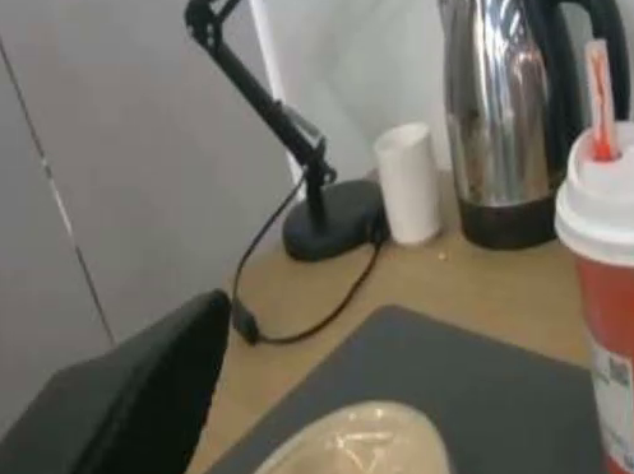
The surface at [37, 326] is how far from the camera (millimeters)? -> The depth is 1124 mm.
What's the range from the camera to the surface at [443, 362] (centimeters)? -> Maybe 55.5 cm.
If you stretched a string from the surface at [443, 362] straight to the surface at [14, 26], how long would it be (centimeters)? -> 81.2 cm
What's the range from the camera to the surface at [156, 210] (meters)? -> It's 1.160 m away.
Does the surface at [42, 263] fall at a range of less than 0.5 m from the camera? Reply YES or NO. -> NO
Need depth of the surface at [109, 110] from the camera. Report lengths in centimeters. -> Its depth is about 110.6 cm.
